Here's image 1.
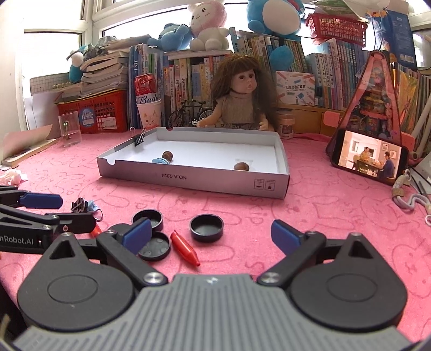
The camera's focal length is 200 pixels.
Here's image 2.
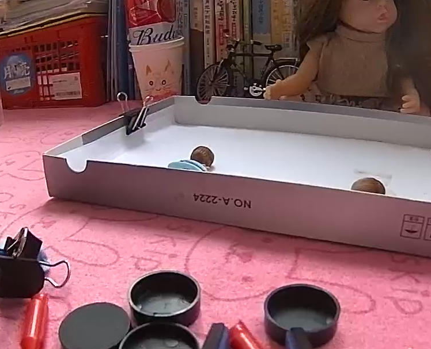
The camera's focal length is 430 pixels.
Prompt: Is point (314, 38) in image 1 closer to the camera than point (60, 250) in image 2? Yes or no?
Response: No

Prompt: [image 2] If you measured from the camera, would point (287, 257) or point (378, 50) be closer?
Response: Point (287, 257)

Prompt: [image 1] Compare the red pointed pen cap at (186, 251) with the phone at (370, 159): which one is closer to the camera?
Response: The red pointed pen cap

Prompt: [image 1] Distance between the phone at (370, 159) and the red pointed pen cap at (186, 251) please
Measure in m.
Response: 0.361 meters

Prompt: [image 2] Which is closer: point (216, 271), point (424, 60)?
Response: Point (216, 271)

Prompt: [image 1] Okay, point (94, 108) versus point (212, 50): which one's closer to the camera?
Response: Point (212, 50)

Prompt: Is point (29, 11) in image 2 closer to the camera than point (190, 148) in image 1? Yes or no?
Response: No

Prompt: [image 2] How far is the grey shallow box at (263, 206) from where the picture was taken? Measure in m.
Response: 0.254 meters

